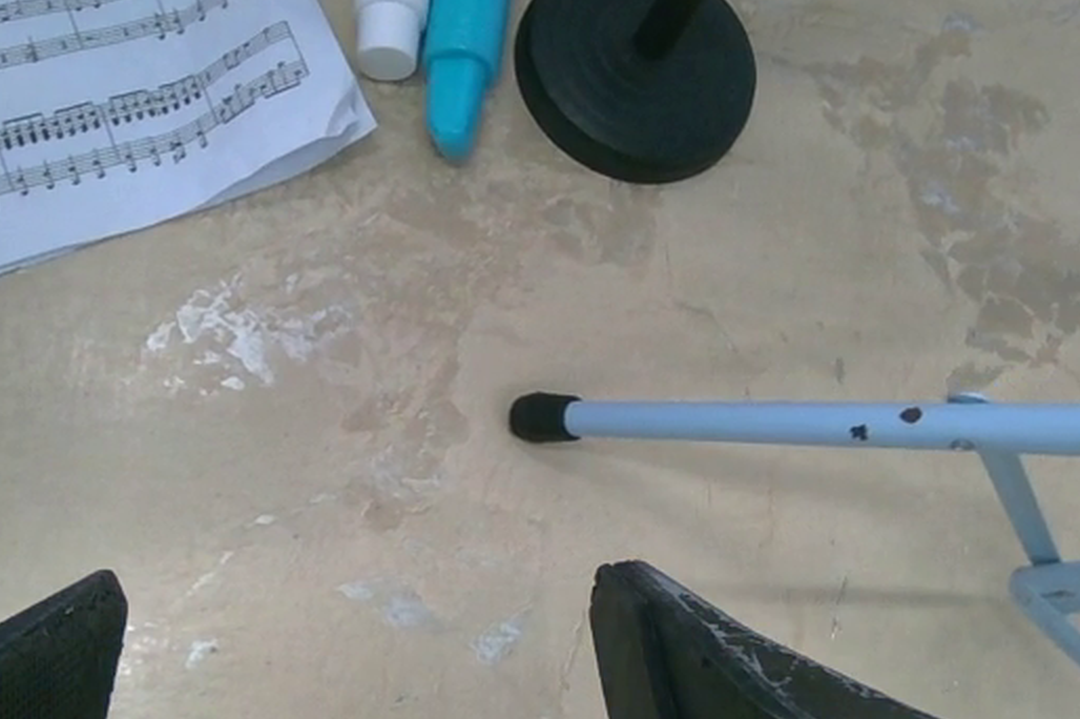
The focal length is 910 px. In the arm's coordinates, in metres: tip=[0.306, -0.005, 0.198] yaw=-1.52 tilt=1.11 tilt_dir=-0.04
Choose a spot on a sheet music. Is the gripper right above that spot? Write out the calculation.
Sheet music: pixel (49, 78)
Spot straight below the gripper: (305, 638)
Gap right in the picture ≈ -0.107 m
Gap up in the picture ≈ 0.211 m
Picture right, in the arm's axes = (cos(yaw), sin(yaw)) = (cos(-1.52), sin(-1.52)) = (0.051, -0.999)
Picture up, in the arm's axes = (-sin(yaw), cos(yaw)) = (0.999, 0.051)
Move = gap right * picture right + gap up * picture up = -0.107 * (0.051, -0.999) + 0.211 * (0.999, 0.051) = (0.205, 0.118) m
Target = tip + move = (0.306, -0.005) + (0.205, 0.118) = (0.511, 0.113) m
Distance to move = sqrt(0.205^2 + 0.118^2) = 0.237 m
Lined up (within 0.02 m)? 0.237 >= 0.02, so no
